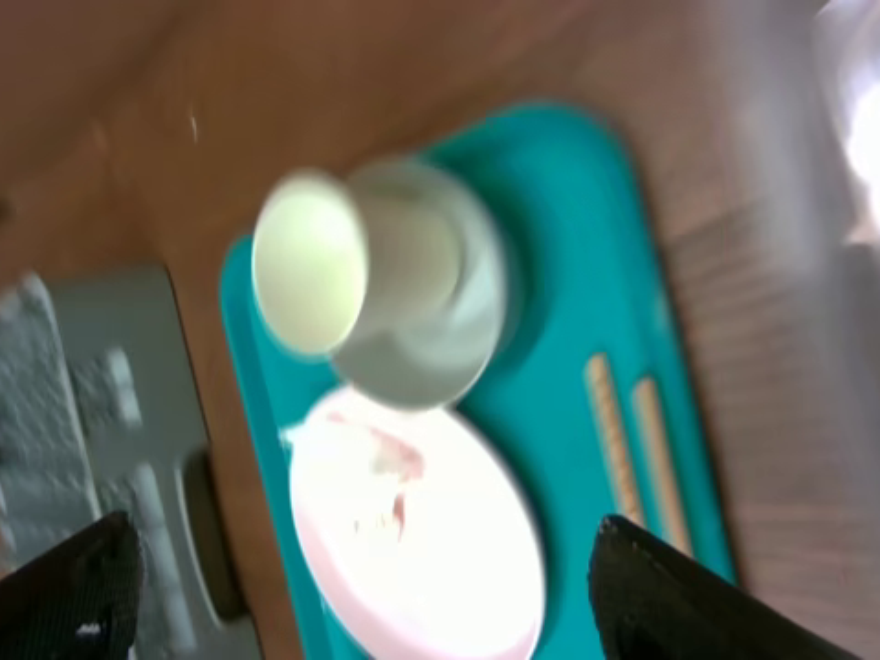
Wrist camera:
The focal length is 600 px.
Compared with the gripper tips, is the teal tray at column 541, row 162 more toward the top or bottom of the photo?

top

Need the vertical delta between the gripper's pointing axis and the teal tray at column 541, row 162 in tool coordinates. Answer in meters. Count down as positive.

-0.027

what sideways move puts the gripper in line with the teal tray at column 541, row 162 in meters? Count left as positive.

-0.081

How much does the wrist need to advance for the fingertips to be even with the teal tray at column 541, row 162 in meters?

0.208

